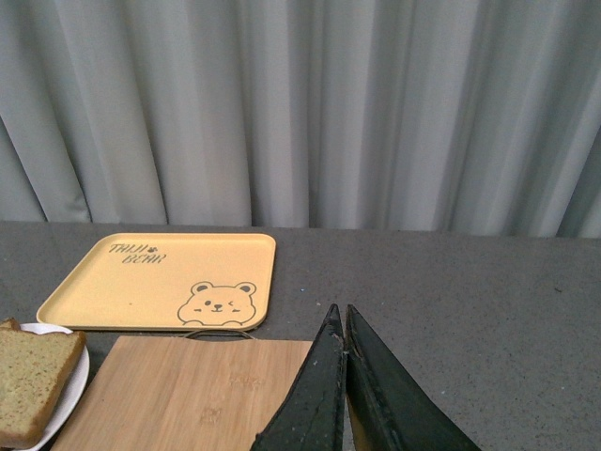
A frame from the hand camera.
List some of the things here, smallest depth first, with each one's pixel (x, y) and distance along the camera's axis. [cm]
- bread slice: [35, 369], 37.0 cm
- white plate: [74, 387], 38.0 cm
- wooden cutting board: [178, 394], 38.7 cm
- bread slice: [11, 323], 42.4 cm
- yellow tray: [165, 282], 56.7 cm
- gray curtain: [471, 116], 63.2 cm

